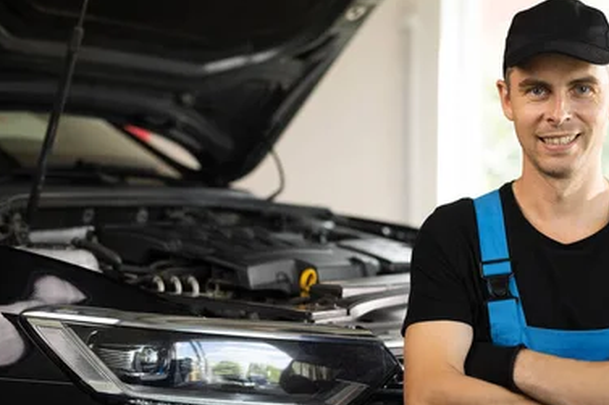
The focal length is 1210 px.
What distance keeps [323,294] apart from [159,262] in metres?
0.41

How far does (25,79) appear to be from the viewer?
3025 mm

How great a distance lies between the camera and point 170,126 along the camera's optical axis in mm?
3536

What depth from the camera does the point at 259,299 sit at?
8.12 feet

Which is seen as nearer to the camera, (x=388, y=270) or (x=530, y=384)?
(x=530, y=384)

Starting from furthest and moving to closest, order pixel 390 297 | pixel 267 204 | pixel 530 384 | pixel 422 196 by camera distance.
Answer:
1. pixel 422 196
2. pixel 267 204
3. pixel 390 297
4. pixel 530 384

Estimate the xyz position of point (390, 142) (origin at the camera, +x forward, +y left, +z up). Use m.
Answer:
(5.44, -0.38, 0.27)

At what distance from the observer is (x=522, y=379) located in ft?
5.19

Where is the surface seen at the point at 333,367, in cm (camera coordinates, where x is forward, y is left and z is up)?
(196, -5, -27)

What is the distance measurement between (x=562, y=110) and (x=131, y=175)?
190cm

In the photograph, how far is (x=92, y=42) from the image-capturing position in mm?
3055

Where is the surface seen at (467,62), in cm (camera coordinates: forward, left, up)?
(561, -76, 65)

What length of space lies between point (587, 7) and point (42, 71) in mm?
1695

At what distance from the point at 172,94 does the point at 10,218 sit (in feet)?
2.91

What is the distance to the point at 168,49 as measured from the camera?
10.6 feet

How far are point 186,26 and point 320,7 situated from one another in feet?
1.21

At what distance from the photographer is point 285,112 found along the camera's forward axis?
3.57 metres

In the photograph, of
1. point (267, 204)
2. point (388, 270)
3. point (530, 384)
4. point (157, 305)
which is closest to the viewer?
point (530, 384)

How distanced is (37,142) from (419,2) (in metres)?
2.64

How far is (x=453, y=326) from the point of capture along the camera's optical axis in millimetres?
1663

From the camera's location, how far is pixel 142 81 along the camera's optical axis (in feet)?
10.7

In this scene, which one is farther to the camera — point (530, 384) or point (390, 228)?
point (390, 228)

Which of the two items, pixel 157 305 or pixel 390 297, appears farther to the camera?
pixel 390 297
